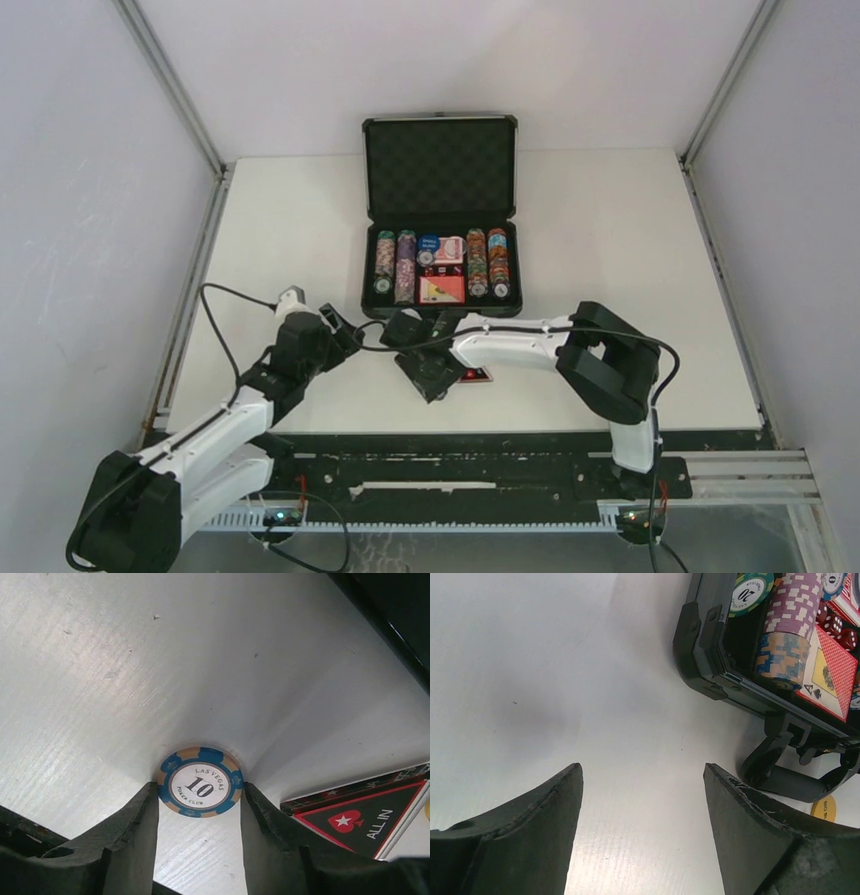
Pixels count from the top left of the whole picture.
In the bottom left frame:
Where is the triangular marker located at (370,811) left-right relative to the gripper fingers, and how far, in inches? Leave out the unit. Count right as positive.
3.1

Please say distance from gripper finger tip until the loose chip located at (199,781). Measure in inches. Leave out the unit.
0.3

